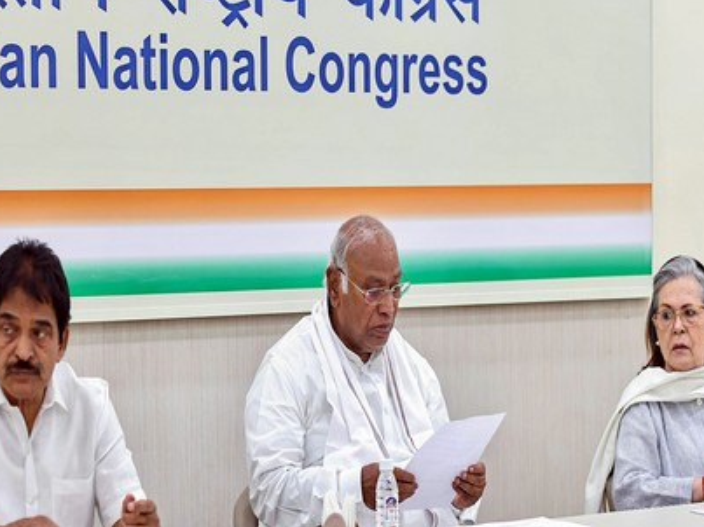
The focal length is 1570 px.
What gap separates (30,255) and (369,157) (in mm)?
1592

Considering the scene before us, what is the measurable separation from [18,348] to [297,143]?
4.93 feet

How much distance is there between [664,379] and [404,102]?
1260mm

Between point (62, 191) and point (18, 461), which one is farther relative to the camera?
point (62, 191)

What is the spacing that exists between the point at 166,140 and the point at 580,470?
1921 mm

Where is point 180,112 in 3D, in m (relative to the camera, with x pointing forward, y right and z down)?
(4.78, -0.52, -0.46)

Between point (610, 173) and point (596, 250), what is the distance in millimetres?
274

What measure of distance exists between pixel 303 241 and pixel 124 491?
4.26 feet

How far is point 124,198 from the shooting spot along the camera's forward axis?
471cm

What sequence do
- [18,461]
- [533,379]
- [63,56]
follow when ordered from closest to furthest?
1. [18,461]
2. [63,56]
3. [533,379]

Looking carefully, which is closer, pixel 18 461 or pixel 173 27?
pixel 18 461

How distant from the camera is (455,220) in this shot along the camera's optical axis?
5237 millimetres

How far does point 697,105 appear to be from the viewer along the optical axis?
225 inches

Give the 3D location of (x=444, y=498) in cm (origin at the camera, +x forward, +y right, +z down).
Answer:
(398, 24, 60)

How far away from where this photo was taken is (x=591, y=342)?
18.2 feet

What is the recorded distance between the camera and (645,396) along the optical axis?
462cm

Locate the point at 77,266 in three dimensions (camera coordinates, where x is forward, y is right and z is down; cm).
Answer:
(466, -81, 1)

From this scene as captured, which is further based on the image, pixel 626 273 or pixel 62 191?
pixel 626 273

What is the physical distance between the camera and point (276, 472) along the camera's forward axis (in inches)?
169

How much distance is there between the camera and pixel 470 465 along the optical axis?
4.12 metres

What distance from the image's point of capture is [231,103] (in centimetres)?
485

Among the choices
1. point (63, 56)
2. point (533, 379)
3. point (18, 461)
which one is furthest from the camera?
point (533, 379)

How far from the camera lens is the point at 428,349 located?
524 centimetres
